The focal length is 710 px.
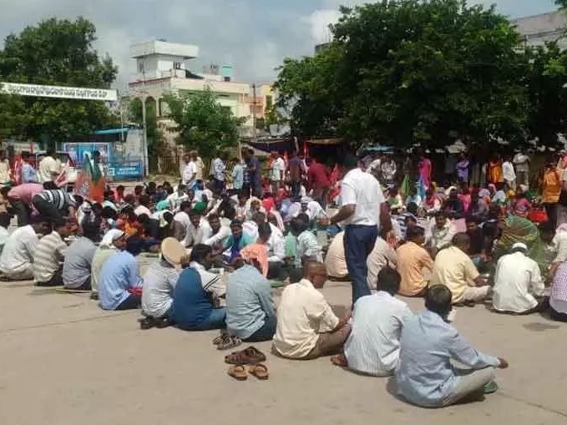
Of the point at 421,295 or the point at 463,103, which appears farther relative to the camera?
the point at 463,103

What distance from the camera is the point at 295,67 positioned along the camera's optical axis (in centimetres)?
3568

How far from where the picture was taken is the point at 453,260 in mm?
8490

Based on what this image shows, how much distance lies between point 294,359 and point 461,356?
1877 mm

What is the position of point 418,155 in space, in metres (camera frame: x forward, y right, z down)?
(23.86, 4.59, -1.93)

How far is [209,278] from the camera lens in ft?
24.6

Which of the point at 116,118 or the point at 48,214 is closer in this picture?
the point at 48,214

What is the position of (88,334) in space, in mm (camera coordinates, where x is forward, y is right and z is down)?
(7638, -2064, 1295)

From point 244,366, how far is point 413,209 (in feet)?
27.0

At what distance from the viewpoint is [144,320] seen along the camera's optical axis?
311 inches

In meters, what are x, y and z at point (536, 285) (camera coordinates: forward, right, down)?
(7.97, 2.88, 0.84)

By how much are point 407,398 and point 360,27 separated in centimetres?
2122

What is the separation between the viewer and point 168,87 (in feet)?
177

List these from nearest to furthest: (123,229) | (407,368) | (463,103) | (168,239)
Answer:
1. (407,368)
2. (168,239)
3. (123,229)
4. (463,103)

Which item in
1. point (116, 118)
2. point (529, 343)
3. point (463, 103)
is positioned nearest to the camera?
point (529, 343)

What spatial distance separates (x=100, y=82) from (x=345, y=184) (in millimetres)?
40630

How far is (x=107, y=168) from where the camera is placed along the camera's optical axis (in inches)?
1451

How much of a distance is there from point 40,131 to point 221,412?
36.9m

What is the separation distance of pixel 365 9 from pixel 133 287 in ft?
61.5

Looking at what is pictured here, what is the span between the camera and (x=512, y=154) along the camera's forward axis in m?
24.1

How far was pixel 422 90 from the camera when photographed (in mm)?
23117

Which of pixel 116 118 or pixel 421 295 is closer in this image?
pixel 421 295

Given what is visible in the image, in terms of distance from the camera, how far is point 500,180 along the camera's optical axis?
20.9m
